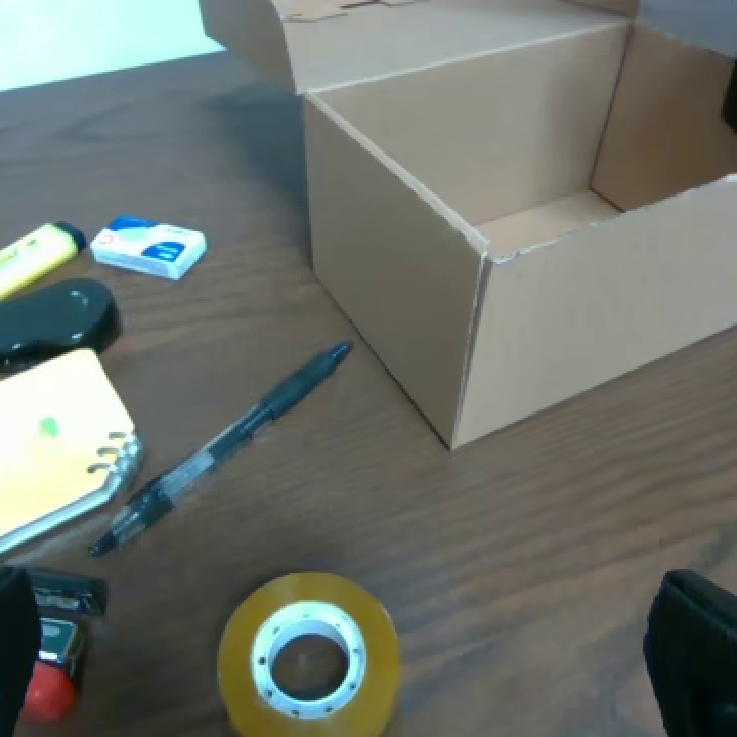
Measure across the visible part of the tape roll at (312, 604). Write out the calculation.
Actual span ≈ 5.4 cm
Edges: (220, 655), (398, 655)
Span in pixels = 398 − 220 = 178 px
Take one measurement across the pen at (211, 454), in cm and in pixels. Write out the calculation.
Actual span ≈ 14.4 cm
Edges: (91, 551), (350, 343)
Span in pixels = √((350 − 91)² + (551 − 343)²) = 332 px
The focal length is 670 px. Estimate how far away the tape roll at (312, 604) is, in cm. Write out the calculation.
Distance = focal length × actual span / span in pixels = 670 × 5.4 / 178 = 20.3 cm
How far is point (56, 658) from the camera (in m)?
0.205
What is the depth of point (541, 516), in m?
0.254
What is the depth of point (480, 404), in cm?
26.1
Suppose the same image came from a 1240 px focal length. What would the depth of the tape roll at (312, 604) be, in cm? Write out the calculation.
Distance = focal length × actual span / span in pixels = 1240 × 5.4 / 178 = 37.6 cm
